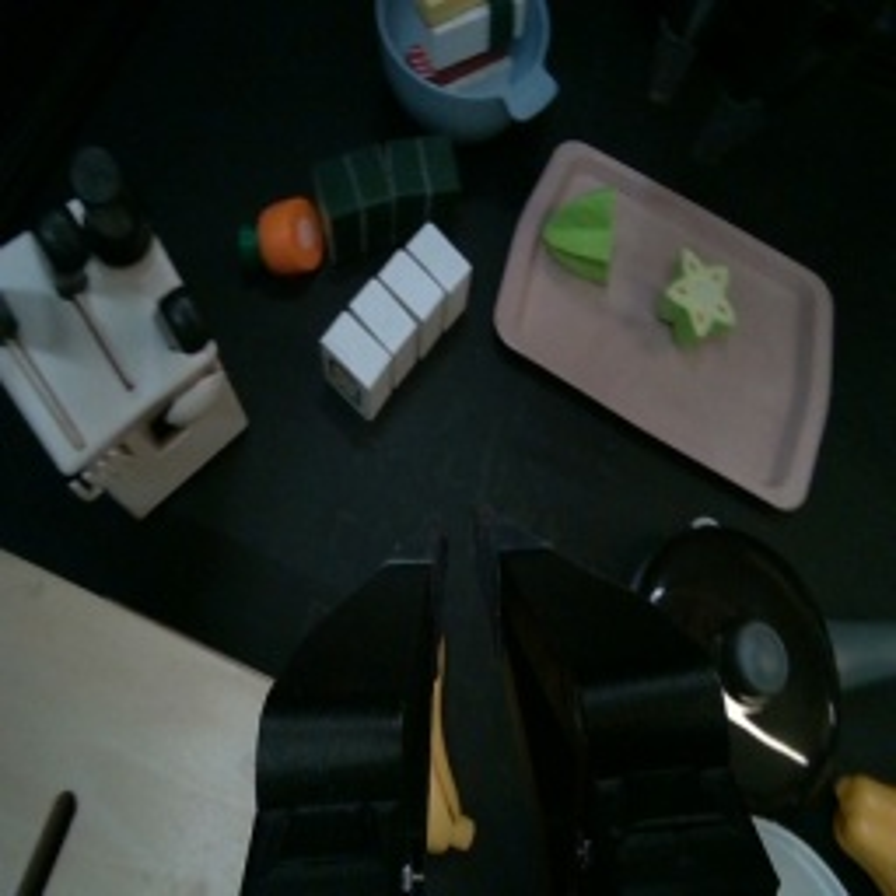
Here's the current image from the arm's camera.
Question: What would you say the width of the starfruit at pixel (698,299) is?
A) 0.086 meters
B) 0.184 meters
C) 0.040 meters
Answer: C

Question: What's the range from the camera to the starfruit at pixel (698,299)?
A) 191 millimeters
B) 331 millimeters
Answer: B

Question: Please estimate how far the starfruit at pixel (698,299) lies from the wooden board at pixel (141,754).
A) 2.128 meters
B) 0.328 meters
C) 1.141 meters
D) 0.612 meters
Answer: B

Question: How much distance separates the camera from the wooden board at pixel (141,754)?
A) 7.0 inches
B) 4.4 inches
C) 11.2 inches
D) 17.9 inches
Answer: A

